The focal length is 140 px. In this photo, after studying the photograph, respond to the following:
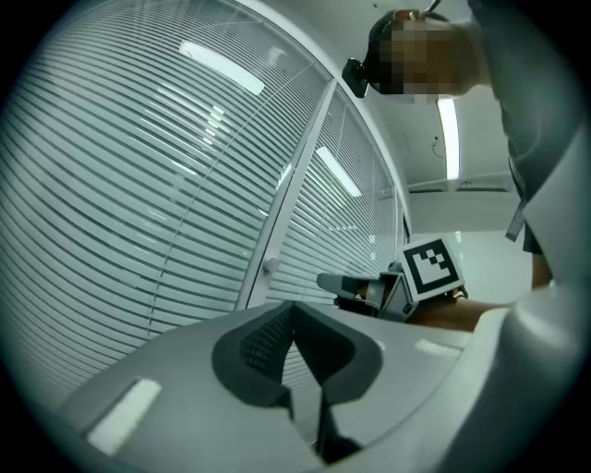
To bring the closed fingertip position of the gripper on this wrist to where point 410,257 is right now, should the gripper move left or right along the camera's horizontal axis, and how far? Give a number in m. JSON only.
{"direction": "right", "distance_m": 0.116}

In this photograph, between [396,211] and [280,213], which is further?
[396,211]

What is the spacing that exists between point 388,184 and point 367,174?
61.4cm

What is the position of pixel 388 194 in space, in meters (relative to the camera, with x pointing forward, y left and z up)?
(1.148, -0.866, 0.386)

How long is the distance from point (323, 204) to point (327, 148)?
25.6 cm

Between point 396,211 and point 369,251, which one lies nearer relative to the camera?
point 369,251

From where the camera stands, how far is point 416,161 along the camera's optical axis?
7.354 ft

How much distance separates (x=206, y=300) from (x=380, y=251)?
0.988 metres

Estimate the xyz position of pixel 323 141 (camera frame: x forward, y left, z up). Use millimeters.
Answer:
(495, -110, 378)

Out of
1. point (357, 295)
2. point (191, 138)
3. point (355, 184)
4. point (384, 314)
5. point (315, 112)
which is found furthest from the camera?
point (355, 184)

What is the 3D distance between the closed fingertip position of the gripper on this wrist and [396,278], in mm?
103

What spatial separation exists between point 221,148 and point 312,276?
0.408 metres

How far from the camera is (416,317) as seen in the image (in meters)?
0.106

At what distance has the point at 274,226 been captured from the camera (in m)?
0.295

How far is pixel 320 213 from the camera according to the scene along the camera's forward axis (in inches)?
17.70

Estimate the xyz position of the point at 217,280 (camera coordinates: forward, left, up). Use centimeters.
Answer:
(23.4, 14.8, -8.4)

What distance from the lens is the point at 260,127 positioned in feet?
1.013

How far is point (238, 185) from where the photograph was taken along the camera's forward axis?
0.275m

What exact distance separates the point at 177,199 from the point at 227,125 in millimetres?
204

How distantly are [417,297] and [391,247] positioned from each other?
3.929ft

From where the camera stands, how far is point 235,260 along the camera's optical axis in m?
0.261

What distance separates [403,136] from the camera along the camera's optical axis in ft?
6.227

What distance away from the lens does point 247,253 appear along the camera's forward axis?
0.281m

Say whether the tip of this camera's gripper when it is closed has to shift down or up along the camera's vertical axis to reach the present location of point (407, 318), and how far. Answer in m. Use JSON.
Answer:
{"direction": "down", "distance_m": 0.029}

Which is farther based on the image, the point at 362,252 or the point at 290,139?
the point at 362,252

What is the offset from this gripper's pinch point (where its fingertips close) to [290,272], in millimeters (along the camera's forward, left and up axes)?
(244, 23, -44)

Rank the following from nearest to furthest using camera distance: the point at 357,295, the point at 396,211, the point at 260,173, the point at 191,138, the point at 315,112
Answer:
the point at 357,295, the point at 191,138, the point at 260,173, the point at 315,112, the point at 396,211
